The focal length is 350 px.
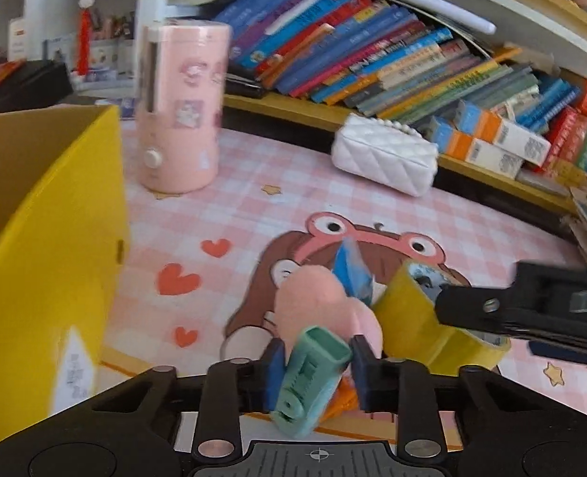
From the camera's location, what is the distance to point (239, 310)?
23.2cm

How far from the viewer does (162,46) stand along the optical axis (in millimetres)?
237

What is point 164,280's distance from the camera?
24.0cm

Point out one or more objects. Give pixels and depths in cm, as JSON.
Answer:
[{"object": "yellow cardboard box", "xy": [36, 237], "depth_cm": 11.0}, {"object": "pink sticker-covered humidifier", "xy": [180, 109], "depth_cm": 27.6}, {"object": "white quilted purse", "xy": [384, 156], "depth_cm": 37.5}, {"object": "yellow tape roll", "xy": [419, 326], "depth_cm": 18.1}, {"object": "pink plush toy", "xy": [320, 307], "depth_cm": 17.6}]

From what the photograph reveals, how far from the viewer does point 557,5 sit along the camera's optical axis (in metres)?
0.274

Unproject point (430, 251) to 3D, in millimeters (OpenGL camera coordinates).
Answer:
(133, -12, -324)

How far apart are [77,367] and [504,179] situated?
52.0 cm

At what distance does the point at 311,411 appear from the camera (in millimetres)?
138

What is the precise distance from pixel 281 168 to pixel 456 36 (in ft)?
1.078

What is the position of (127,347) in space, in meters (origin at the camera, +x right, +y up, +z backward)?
(-0.103, -0.065, -0.192)

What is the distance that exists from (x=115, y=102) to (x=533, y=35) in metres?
0.726

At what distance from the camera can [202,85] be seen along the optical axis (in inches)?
10.77

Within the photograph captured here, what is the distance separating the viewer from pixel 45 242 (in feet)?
0.385

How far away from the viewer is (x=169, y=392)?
8.1 cm

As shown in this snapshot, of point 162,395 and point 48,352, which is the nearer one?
point 162,395

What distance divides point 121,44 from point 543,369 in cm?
84.5

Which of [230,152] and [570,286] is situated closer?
[570,286]

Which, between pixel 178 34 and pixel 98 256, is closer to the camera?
pixel 98 256
